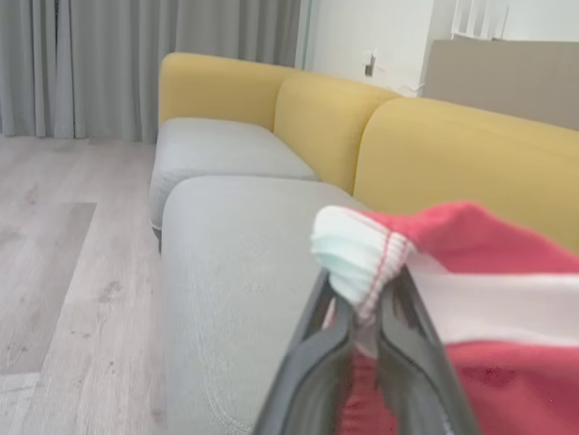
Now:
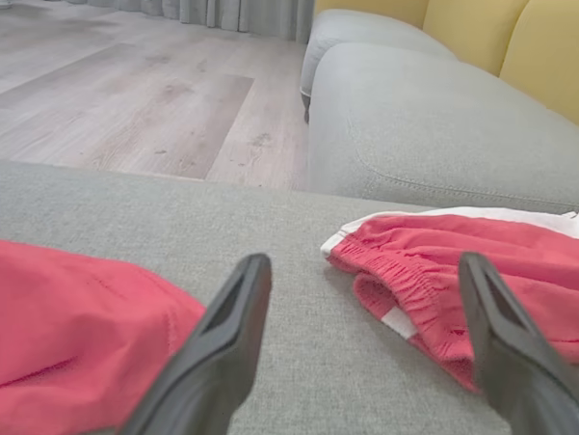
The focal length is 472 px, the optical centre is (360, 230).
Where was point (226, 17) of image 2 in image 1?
[59, 125]
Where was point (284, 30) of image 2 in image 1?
[128, 131]
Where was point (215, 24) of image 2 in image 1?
[46, 133]
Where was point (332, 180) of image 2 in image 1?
[189, 430]
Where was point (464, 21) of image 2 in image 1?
[313, 129]
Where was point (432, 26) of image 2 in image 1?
[281, 128]
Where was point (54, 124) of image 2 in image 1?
out of view
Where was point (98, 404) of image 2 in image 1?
out of view
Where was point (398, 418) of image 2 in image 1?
out of view
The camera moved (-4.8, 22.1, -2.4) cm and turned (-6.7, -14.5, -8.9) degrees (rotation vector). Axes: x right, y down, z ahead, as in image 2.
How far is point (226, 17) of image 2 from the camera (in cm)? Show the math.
Same point in image 1: (59, 125)
Lens distortion: small
With the camera's turn undone = (59, 125) rotated by (6.7, 14.5, 8.9) degrees = (220, 47)
Parallax in y = 47 - 17 = 30 px
Pixels from centre = 47 - 230 = -183 px
Depth = (focal length * move down - pixels from centre * move ahead) / parallax = (472 * 22.1 - (-183) * (-2.4)) / 30 = (10431.2 - 439.2) / 30 = 9992 / 30 = 333.1 cm
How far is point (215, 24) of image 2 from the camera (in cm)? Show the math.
Same point in image 1: (46, 133)
Lens distortion: too large to triangulate
Estimated depth ≈ 332.5 cm
